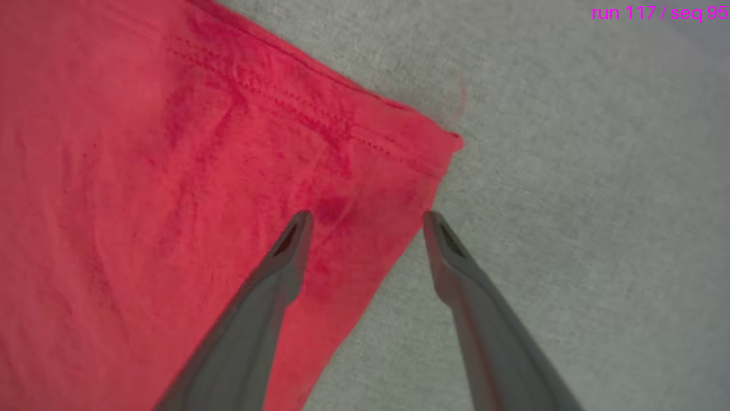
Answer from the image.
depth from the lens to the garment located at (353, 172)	111 mm
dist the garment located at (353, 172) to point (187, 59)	72 mm
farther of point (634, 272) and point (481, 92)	Point (634, 272)
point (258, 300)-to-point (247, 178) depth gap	35 mm
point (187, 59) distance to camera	97 mm
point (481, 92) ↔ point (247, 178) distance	98 mm
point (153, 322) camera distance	118 mm
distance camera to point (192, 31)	95 mm
